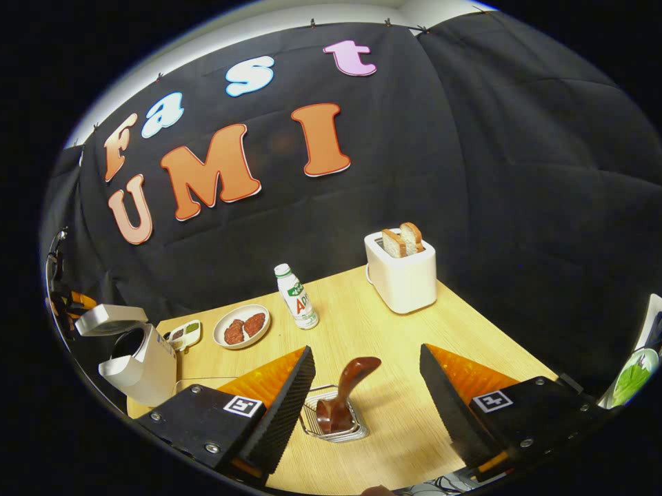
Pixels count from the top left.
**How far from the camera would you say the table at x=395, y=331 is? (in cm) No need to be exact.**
44 cm

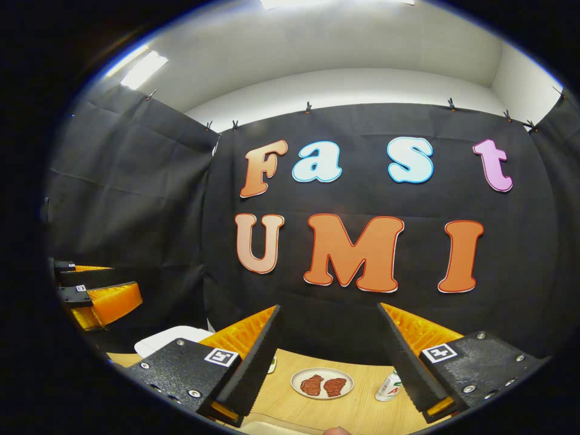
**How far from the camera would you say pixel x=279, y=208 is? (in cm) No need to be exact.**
86 cm

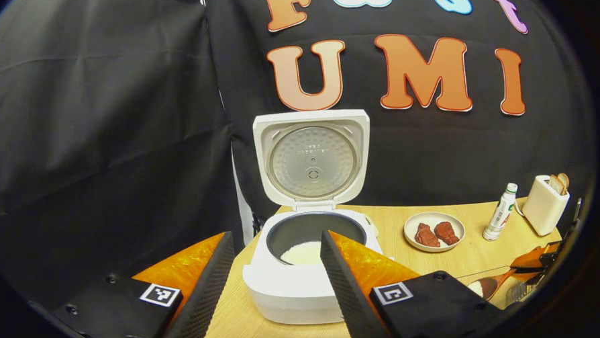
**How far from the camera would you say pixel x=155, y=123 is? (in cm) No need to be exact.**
60 cm

